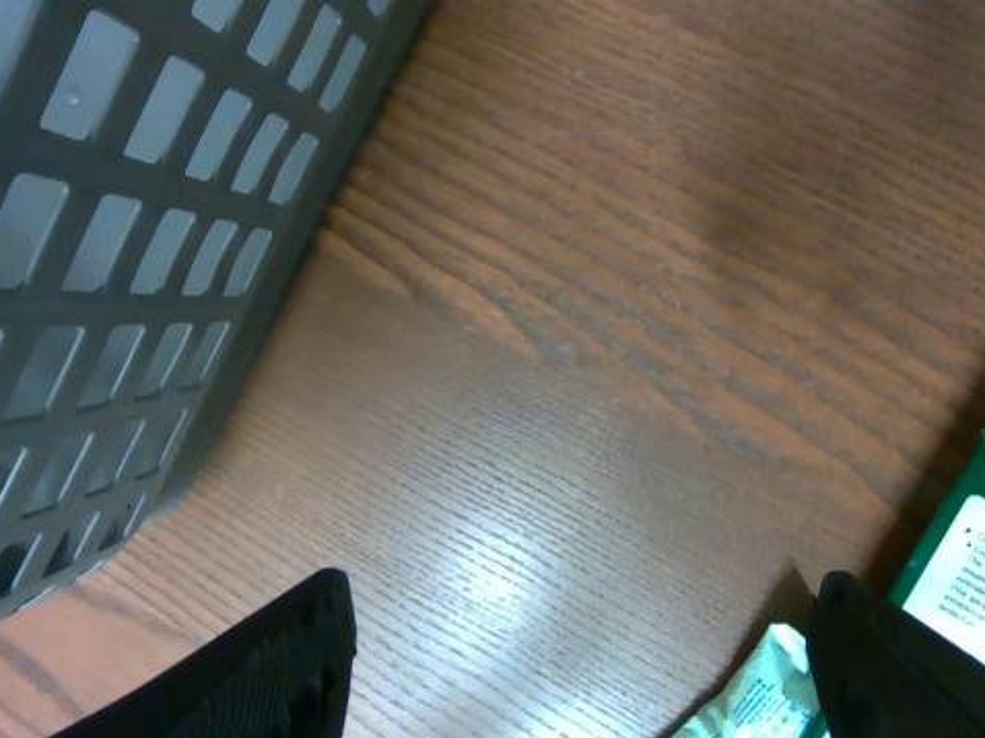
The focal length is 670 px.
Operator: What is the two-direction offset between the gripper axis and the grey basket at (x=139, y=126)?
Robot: left 10.2cm; up 5.5cm
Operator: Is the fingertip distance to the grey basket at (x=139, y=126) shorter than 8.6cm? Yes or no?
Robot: no
